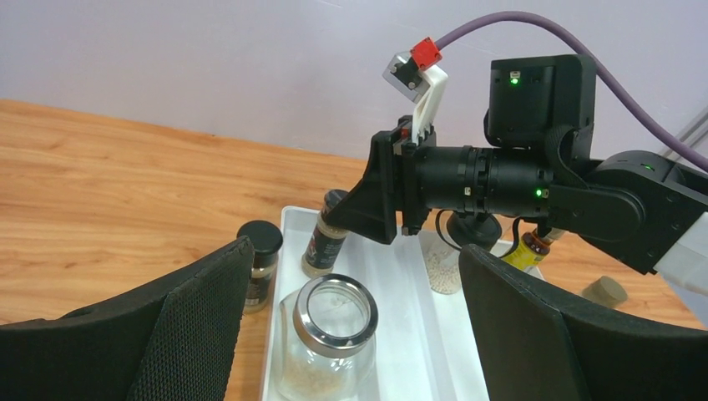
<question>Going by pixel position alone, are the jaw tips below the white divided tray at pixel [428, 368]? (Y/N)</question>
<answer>N</answer>
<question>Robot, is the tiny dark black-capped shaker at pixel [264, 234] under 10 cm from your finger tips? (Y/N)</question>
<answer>N</answer>
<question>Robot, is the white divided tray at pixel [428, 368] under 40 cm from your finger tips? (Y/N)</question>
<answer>Y</answer>
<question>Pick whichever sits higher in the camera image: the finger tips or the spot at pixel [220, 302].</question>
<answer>the finger tips</answer>
